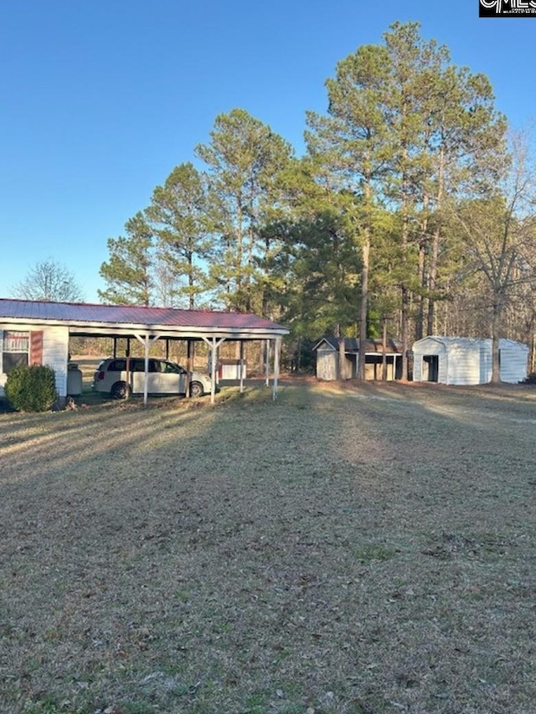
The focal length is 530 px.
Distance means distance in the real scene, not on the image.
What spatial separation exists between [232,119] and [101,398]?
1998 centimetres

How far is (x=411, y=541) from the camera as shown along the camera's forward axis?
4705 mm

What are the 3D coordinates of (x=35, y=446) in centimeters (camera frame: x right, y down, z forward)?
(-391, 151, 894)

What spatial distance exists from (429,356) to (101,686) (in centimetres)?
2840

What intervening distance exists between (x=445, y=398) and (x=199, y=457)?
47.0 ft

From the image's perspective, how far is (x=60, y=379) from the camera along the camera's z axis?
14692 millimetres

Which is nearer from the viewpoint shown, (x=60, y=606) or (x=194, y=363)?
(x=60, y=606)

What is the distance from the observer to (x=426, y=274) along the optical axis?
3071 cm

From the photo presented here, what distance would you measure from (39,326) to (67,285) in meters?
24.3

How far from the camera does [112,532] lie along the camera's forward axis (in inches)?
193

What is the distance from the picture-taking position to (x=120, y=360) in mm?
18135

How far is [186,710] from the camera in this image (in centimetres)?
245

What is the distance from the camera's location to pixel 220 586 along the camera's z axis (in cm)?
379

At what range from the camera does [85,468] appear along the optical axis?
7.44 m

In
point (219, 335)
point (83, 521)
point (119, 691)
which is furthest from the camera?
point (219, 335)

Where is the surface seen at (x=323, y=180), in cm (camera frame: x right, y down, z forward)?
(279, -881, 2638)

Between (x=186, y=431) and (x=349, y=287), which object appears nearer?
(x=186, y=431)

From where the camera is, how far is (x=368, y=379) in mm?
32461

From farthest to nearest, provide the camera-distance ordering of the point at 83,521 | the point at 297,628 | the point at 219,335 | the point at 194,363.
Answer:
the point at 194,363, the point at 219,335, the point at 83,521, the point at 297,628

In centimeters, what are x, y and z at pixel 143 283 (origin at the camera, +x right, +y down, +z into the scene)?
(-780, -460, 3317)

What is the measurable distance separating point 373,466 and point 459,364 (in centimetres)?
2151

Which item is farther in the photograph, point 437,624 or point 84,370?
point 84,370

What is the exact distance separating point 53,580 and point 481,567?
3.22 meters
